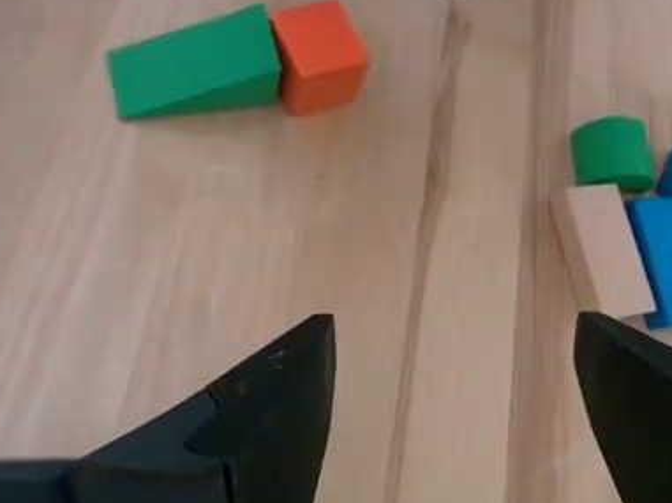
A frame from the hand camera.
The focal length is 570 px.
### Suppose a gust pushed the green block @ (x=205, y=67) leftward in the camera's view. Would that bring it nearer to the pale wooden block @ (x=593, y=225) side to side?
no

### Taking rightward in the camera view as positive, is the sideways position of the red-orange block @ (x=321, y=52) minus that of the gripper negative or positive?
negative

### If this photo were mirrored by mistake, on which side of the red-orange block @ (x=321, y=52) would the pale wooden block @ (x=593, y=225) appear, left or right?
left

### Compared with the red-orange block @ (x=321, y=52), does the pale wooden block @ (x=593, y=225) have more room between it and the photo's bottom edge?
no

